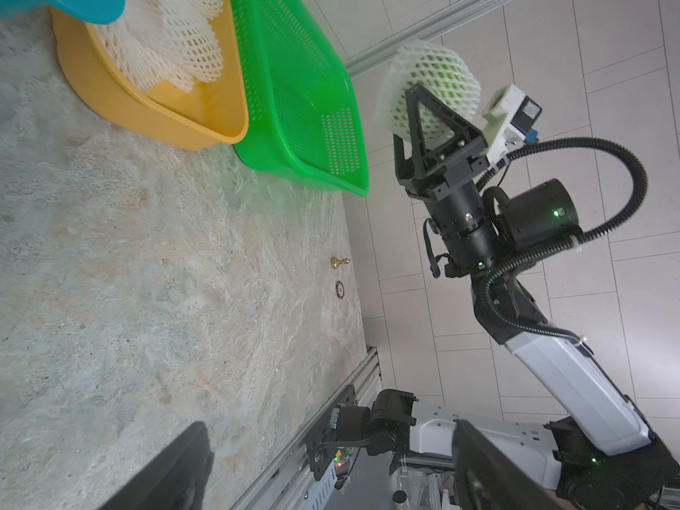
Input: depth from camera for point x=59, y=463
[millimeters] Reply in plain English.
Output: 180mm from the camera.
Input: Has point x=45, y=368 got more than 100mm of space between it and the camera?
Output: Yes
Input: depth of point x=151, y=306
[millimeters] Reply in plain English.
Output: The camera is 255mm from point x=151, y=306.
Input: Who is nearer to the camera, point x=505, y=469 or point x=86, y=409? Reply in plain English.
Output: Point x=505, y=469 is closest.
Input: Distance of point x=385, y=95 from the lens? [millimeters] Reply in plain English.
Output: It's about 319mm away.
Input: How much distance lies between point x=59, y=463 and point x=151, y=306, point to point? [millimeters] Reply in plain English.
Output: Somewhere around 116mm.
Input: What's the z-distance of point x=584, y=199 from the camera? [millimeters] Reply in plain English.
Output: Point x=584, y=199 sits about 606mm away.
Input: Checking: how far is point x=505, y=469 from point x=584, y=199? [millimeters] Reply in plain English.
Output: About 726mm.
